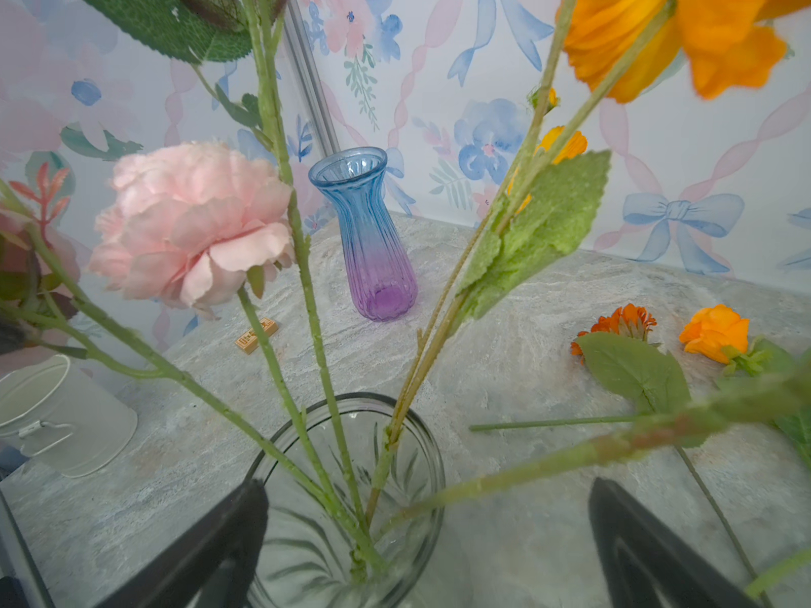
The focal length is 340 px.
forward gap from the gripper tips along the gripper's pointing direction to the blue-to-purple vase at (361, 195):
37 cm
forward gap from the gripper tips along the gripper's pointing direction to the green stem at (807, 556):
10 cm
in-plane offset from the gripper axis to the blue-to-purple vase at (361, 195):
left by 9 cm and up by 1 cm
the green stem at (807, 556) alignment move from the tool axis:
right by 31 cm and down by 21 cm
